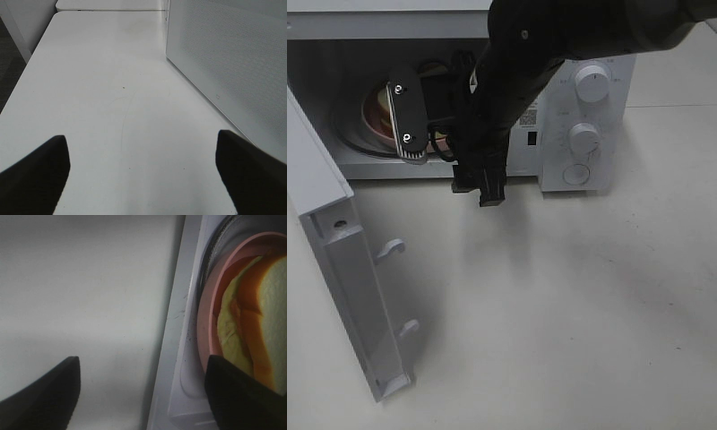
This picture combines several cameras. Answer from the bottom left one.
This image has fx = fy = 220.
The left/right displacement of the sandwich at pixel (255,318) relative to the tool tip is 10.8 centimetres right.
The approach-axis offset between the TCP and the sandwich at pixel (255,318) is 9.5 centimetres.
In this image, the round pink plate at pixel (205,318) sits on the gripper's right.
